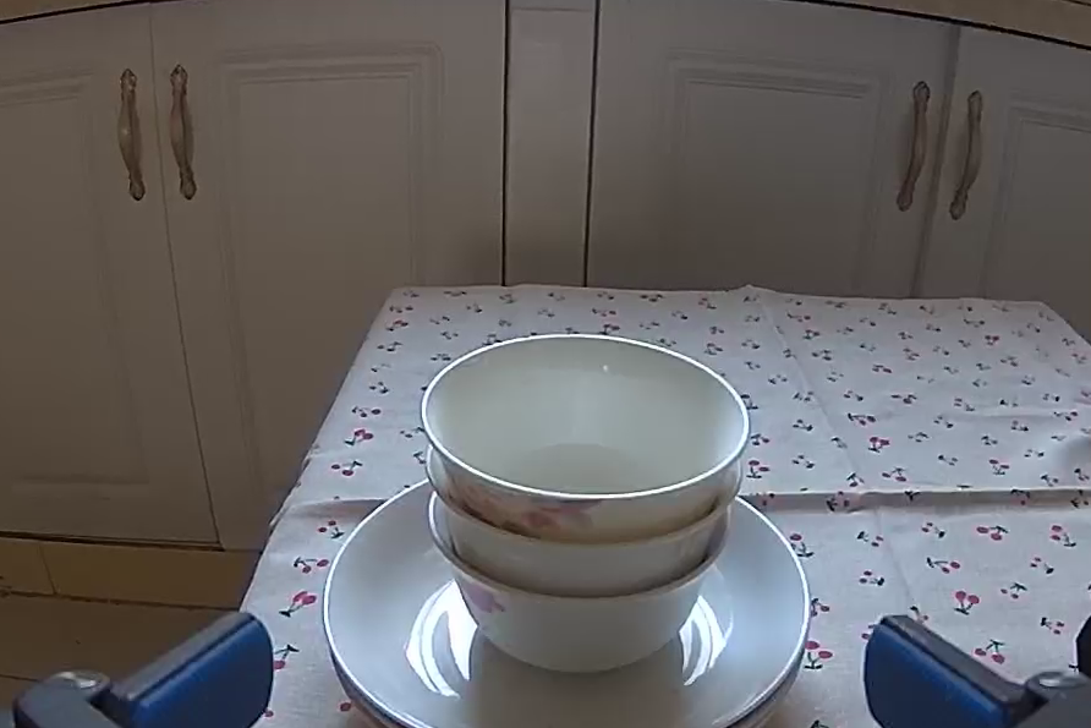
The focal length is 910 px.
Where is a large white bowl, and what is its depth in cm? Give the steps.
Location: (515, 559)
Edges: (444, 535), (716, 553)
Apparent span = √((716 - 444)² + (553 - 535)²) = 273 px
Physical span ≈ 9.0 cm
Distance = focal length · physical span / apparent span = 910 · 9.0 / 273 = 30.0 cm
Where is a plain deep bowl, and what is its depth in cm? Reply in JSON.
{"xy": [555, 438], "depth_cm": 34.4}
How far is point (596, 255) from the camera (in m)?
0.95
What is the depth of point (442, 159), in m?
0.90
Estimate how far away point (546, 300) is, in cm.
68.7
